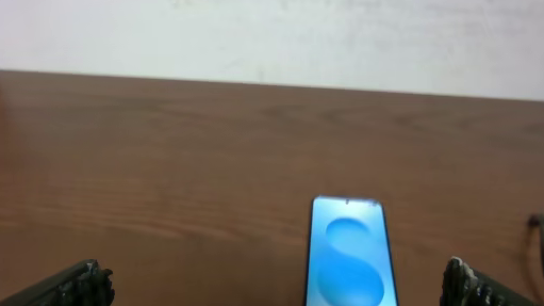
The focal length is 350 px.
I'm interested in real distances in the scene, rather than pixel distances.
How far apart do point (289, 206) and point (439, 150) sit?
234mm

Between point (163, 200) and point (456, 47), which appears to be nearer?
point (163, 200)

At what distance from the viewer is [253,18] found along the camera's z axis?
550 mm

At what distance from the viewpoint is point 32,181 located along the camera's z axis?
39.2 centimetres

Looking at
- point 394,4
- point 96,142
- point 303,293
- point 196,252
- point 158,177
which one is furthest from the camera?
point 394,4

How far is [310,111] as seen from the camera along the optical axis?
0.537 m

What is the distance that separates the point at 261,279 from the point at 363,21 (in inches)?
16.74

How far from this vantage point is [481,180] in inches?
16.18

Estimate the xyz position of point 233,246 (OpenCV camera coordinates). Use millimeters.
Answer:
(-36, 88, 324)

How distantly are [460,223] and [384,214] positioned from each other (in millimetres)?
78

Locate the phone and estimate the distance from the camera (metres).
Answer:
[351, 273], 0.293 metres

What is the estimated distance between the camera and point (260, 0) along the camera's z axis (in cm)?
53.4

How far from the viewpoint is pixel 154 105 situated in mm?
540

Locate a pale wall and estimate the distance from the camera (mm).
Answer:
(277, 17), 546 mm

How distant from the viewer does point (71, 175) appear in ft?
1.319

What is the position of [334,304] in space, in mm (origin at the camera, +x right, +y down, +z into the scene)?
(50, 120, 270)

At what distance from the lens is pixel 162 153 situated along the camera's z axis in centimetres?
44.0

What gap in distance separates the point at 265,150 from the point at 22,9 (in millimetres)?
473

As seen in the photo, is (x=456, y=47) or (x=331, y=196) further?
(x=456, y=47)
